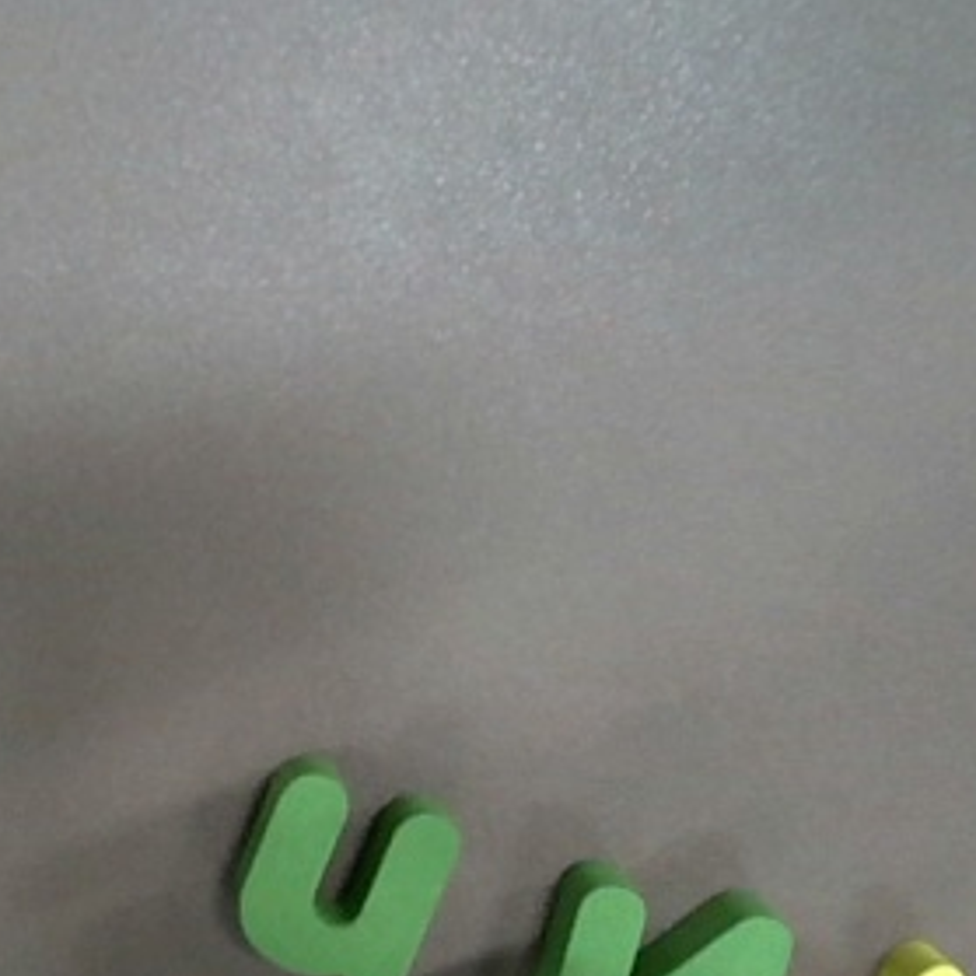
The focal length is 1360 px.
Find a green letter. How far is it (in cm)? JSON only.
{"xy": [358, 939], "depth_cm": 16.2}
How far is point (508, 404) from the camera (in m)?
0.158
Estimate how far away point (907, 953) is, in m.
0.175
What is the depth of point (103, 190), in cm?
14.8
